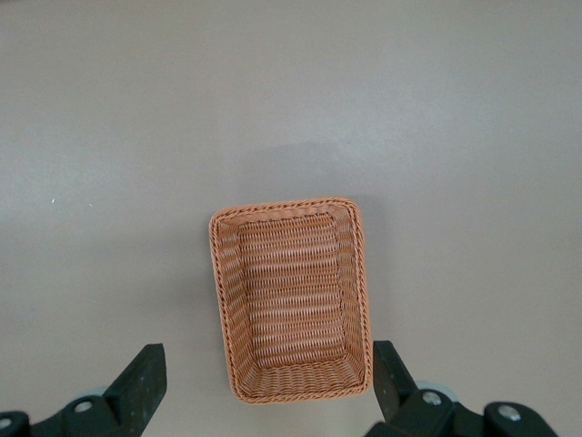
Please report the distance between the lens and the basket. Answer in a sentence.
Answer: Relative to the camera, the basket sits at a depth of 624 mm.
Judging by the image, how wide do you think the basket is? Answer in a sentence.
Answer: The true width of the basket is 237 mm.
